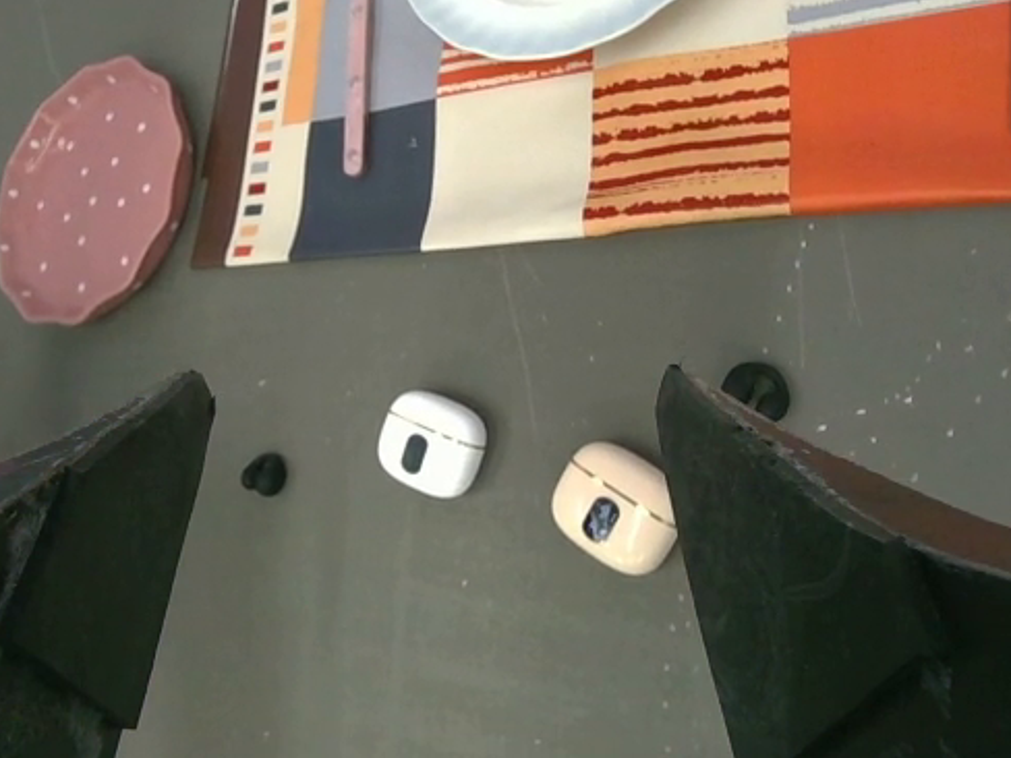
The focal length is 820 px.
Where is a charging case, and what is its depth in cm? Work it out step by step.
Position in the image: (434, 438)
Edges: (383, 422), (480, 466)
Size in pixels = sqrt((480 - 383)**2 + (466 - 422)**2) = 107 px
Physical size ~ 5.2 cm
Depth = focal length * physical size / size in pixels = 820 * 5.2 / 107 = 39.9 cm
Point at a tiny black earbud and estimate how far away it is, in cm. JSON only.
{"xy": [268, 471], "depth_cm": 44.4}
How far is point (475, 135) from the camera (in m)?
0.435
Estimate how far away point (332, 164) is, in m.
0.484
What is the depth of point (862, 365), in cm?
32.0
